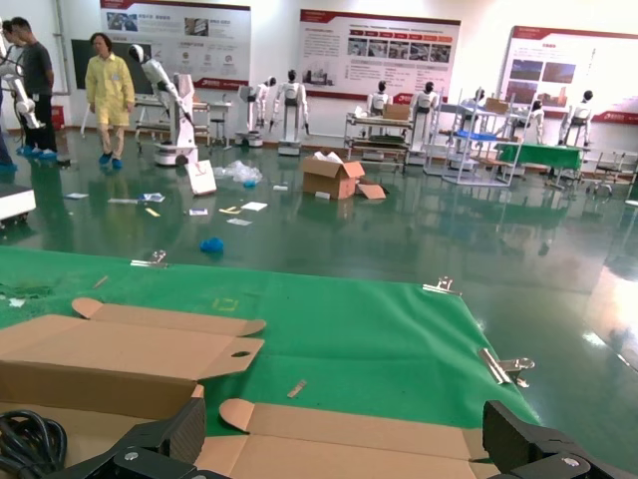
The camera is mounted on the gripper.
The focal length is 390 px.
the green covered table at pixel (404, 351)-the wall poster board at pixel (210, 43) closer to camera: The green covered table.
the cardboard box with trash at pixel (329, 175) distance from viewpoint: 435.1cm.
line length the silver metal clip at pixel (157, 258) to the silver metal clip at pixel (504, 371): 68.7cm.
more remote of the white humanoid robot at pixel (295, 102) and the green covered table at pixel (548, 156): The white humanoid robot.
